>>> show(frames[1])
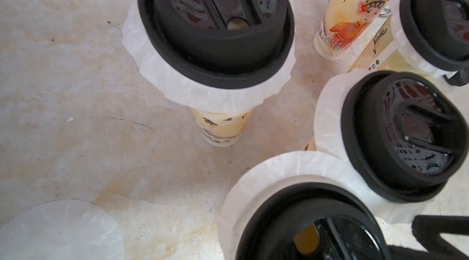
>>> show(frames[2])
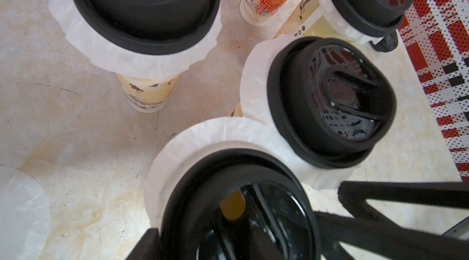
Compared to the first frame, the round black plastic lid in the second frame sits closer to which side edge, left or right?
left
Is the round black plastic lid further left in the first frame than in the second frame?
no
